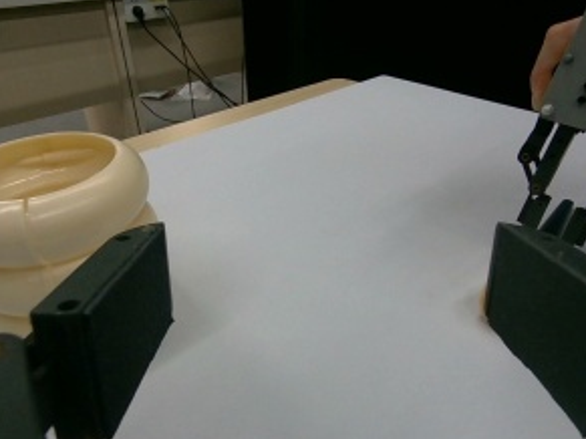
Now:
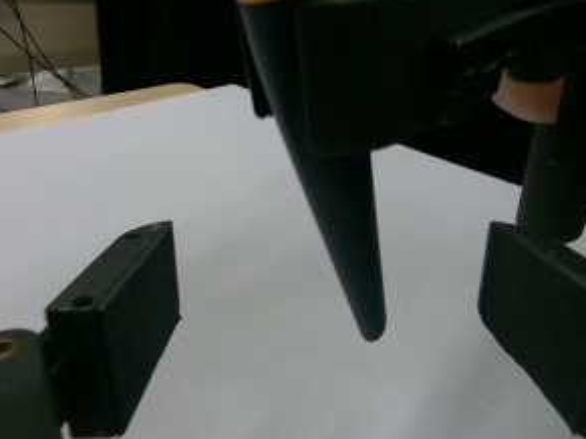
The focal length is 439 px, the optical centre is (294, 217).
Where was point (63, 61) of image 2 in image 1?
[215, 70]
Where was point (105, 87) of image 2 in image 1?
[249, 94]
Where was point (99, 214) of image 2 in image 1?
[312, 175]
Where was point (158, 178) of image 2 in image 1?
[345, 149]
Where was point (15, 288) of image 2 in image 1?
[275, 219]
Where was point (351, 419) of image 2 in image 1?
hidden
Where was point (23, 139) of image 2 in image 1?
[242, 128]
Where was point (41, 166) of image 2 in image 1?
[261, 145]
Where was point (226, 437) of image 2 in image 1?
[439, 303]
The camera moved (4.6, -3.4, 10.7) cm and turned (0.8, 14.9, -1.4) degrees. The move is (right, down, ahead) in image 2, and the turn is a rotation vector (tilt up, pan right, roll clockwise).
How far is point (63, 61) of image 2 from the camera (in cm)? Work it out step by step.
Match in image 1: (215, 70)
Lens distortion: small
Corrected for the turn = (215, 70) rotated by (-0.8, -14.9, 1.4) degrees = (93, 61)
Shift in x = 93 - 63 = 30 px
Pixels from centre = 93 - 294 = -201 px
Depth = (focal length × move right - pixels from centre × move ahead) / shift = (439 × 4.6 - (-201) × 10.7) / 30 = (2019.4 - (-2150.7)) / 30 = 4170.1 / 30 = 139.0 cm
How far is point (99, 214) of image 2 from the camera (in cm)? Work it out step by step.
Match in image 1: (312, 175)
Lens distortion: small
Corrected for the turn = (312, 175) rotated by (-0.8, -14.9, 1.4) degrees = (197, 179)
Shift in x = 197 - 99 = 98 px
Pixels from centre = 197 - 294 = -97 px
Depth = (focal length × move right - pixels from centre × move ahead) / shift = (439 × 4.6 - (-97) × 10.7) / 98 = (2019.4 - (-1037.9)) / 98 = 3057.3 / 98 = 31.2 cm
